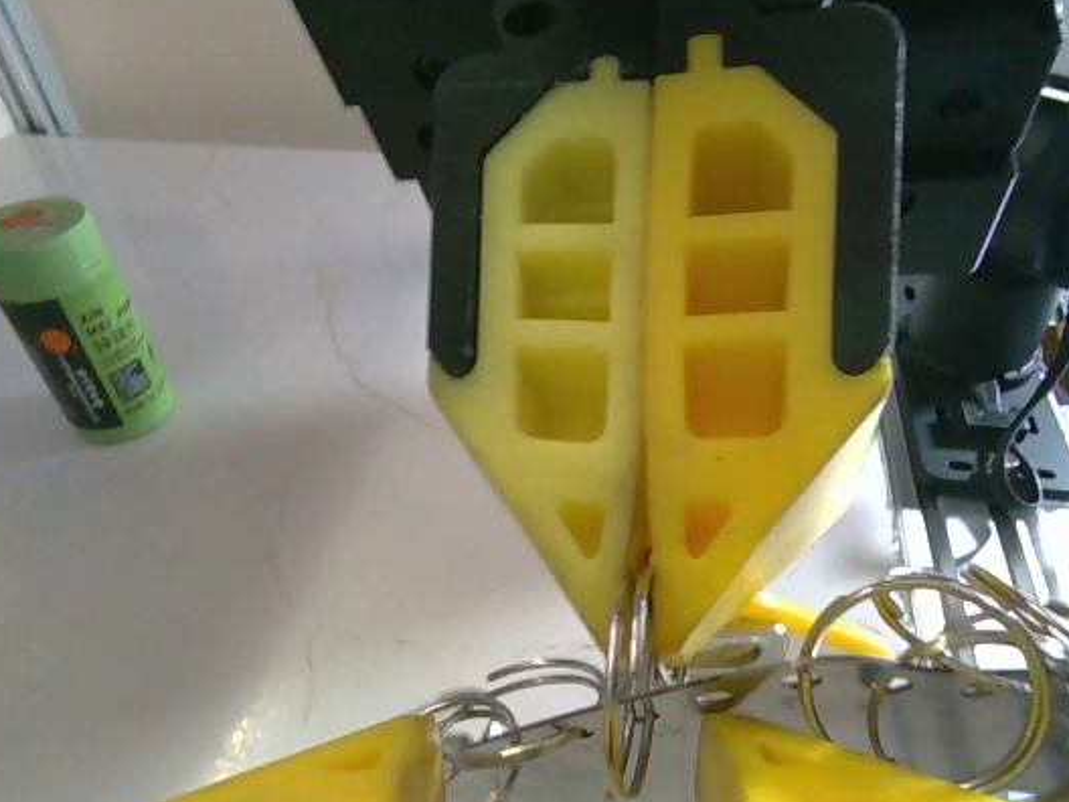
the green cylinder how wide
Round it.
5 centimeters.
Longest visible extent of the green cylinder? Round it.
11 centimeters.
How far away does the green cylinder sit from the point where this was shot? Round it.
33 centimeters.
